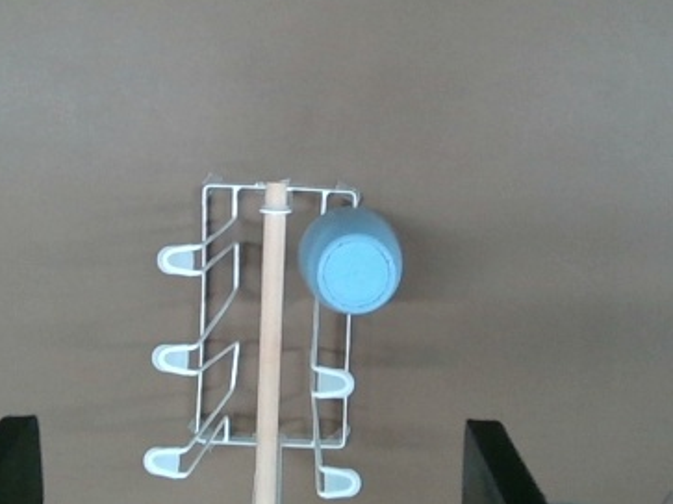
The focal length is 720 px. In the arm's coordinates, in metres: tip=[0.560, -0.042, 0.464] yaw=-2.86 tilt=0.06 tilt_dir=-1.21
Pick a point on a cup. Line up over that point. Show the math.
Cup: pixel (351, 260)
Where the gripper would land: (284, 277)
Gap right in the picture ≈ 0.044 m
Gap up in the picture ≈ 0.009 m
Picture right, in the arm's axes = (cos(yaw), sin(yaw)) = (cos(-2.86), sin(-2.86)) = (-0.961, -0.278)
Picture up, in the arm's axes = (-sin(yaw), cos(yaw)) = (0.278, -0.961)
Move = gap right × picture right + gap up × picture up = 0.044 × (-0.961, -0.278) + 0.009 × (0.278, -0.961) = (-0.040, -0.021) m
Target = tip + move = (0.560, -0.042) + (-0.040, -0.021) = (0.520, -0.063) m
Length of the move = √((-0.040)² + (-0.021)²) = 0.045 m
Already lined up (within 0.02 m)? 0.045 ≥ 0.02, so no
